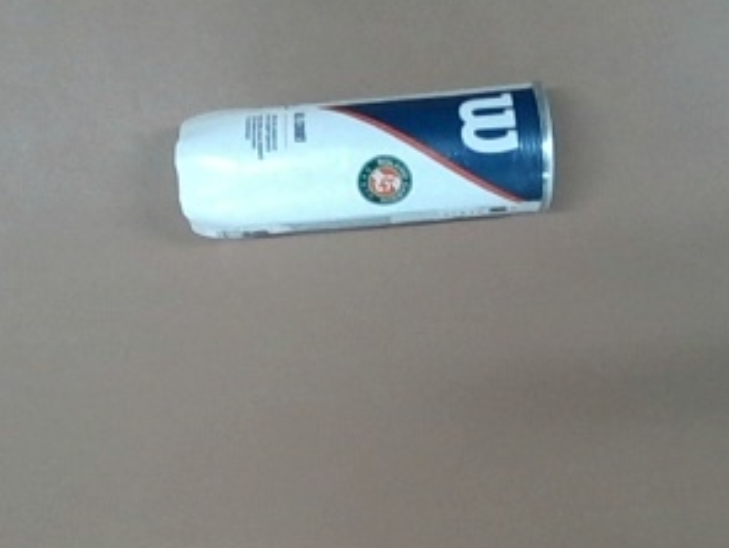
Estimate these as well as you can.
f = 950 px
Tell me how far into the scene point (445,544) sits, measured from the camera.
1: 100.5 centimeters
2: 62.7 centimeters
2
What's the 3D distance point (659,512) to point (553,244)?
1: 19.1 centimeters
2: 27.1 centimeters
1
Point (659,512) — depth?
1: 19.4 centimeters
2: 62.3 centimeters
3: 111.7 centimeters
4: 34.8 centimeters
2
How far from the camera would you say point (25,546) is?
1: 95.8 centimeters
2: 41.5 centimeters
3: 145.6 centimeters
4: 63.1 centimeters
4
How far does point (622,47) lie from the point of view of this shot?
1: 16.5 centimeters
2: 25.3 centimeters
3: 59.2 centimeters
4: 38.7 centimeters
3
What is the direct line distance between point (303,477) and point (622,47)?
1: 21.1 centimeters
2: 13.2 centimeters
3: 8.2 centimeters
4: 33.9 centimeters
4
Give the depth of point (553,244) relative to the camera.
1: 28.2 centimeters
2: 60.5 centimeters
3: 13.1 centimeters
4: 6.1 centimeters
2
